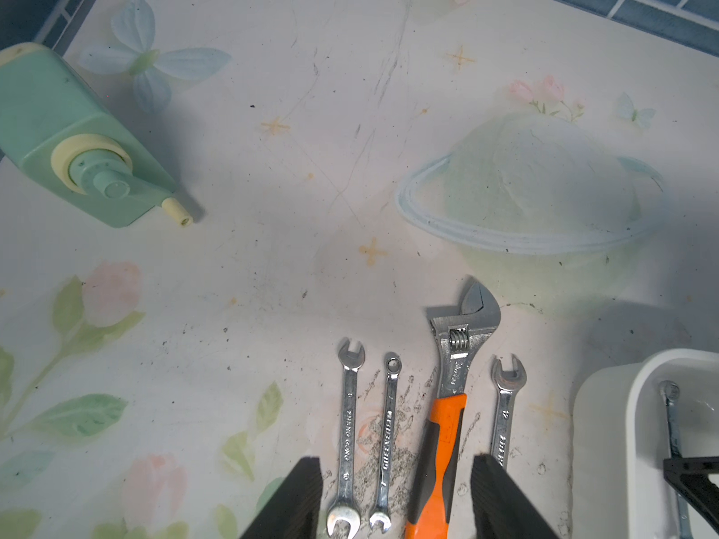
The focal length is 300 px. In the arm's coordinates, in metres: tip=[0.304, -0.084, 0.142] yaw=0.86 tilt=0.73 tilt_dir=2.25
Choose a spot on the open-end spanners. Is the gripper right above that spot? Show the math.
Open-end spanners: pixel (350, 420)
Spot straight below the gripper: (367, 407)
Offset right in the image ≈ -0.013 m
Offset up in the image ≈ -0.008 m
Image right, in the arm's axes = (cos(yaw), sin(yaw)) = (cos(0.86), sin(0.86)) = (0.652, 0.758)
Image up, in the arm's axes = (-sin(yaw), cos(yaw)) = (-0.758, 0.652)
Move = offset right × image right + offset up × image up = -0.013 × (0.652, 0.758) + (-0.008) × (-0.758, 0.652) = (-0.002, -0.015) m
Goal = tip + move = (0.304, -0.084) + (-0.002, -0.015) = (0.302, -0.099) m
Length of the move = √((-0.002)² + (-0.015)²) = 0.015 m
Lined up (within 0.02 m)? 0.015 < 0.02, so yes
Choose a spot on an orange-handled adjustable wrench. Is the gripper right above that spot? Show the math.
Orange-handled adjustable wrench: pixel (441, 448)
Spot straight below the gripper: (367, 407)
Offset right in the image ≈ 0.050 m
Offset up in the image ≈ -0.024 m
Image right, in the arm's axes = (cos(yaw), sin(yaw)) = (cos(0.86), sin(0.86)) = (0.652, 0.758)
Image up, in the arm's axes = (-sin(yaw), cos(yaw)) = (-0.758, 0.652)
Move = offset right × image right + offset up × image up = 0.050 × (0.652, 0.758) + (-0.024) × (-0.758, 0.652) = (0.051, 0.022) m
Goal = tip + move = (0.304, -0.084) + (0.051, 0.022) = (0.355, -0.062) m
Length of the move = √(0.051² + 0.022²) = 0.056 m
Lined up (within 0.02 m)? 0.056 ≥ 0.02, so no
